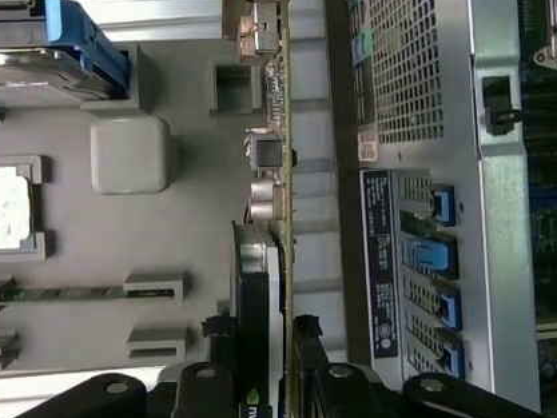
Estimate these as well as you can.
Verify: pixel x=251, y=353 has smaller depth from the camera than pixel x=293, y=80.
Answer: Yes.
which of pixel x=392, y=175 and pixel x=115, y=398 does the camera see from farther away
Answer: Pixel x=392, y=175.
Give me the depth of pixel x=195, y=11. Report lengths in meters.
Answer: 0.330 metres.
please estimate depth for pixel x=331, y=383
Report lengths in meters.
Answer: 0.108 metres.
Find the distance between pixel x=36, y=353 and the camera. Report lengths in meters.
Answer: 0.333 metres.
